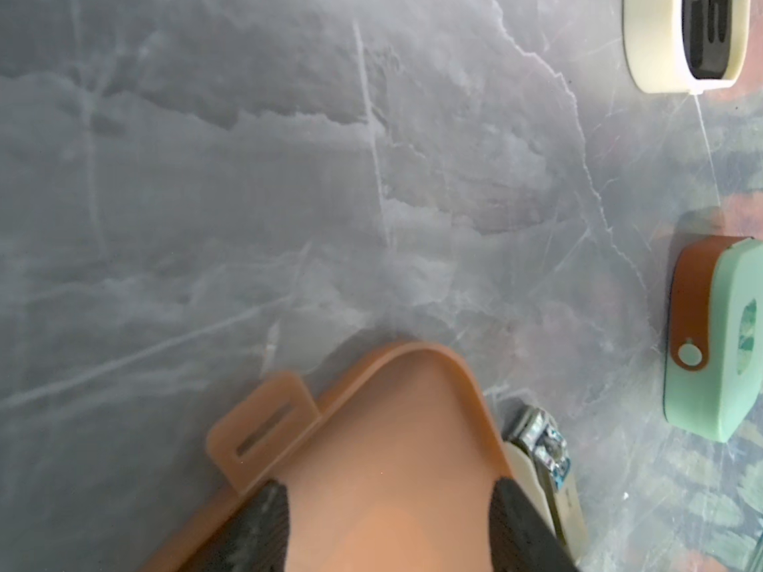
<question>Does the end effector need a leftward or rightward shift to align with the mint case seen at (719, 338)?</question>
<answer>right</answer>
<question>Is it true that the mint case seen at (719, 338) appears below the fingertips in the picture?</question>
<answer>no</answer>
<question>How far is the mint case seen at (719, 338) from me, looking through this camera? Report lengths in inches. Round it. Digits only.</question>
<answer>9</answer>
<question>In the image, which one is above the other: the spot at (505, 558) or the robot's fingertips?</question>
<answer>the robot's fingertips</answer>
